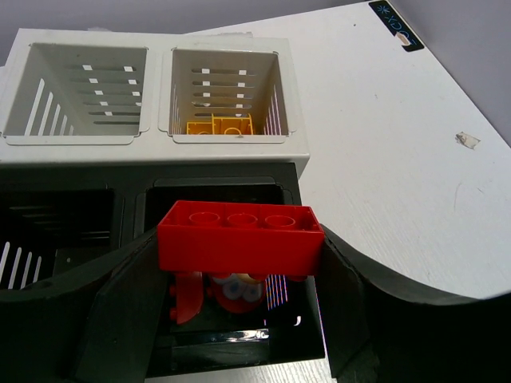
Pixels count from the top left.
<question>In which direction and by how much should the end effector translate sideways to align with the black container at pixel (x=132, y=215)? Use metres.</question>
<answer>Left 0.058 meters</answer>
<question>The red lego brick at pixel (x=238, y=238) closer than 0.02 meters to the fingertips? (Y/N)</question>
<answer>N</answer>
<question>What's the approach-axis offset to the black container at pixel (x=132, y=215) from the fingertips? Use metres.</question>
<answer>0.013 meters</answer>
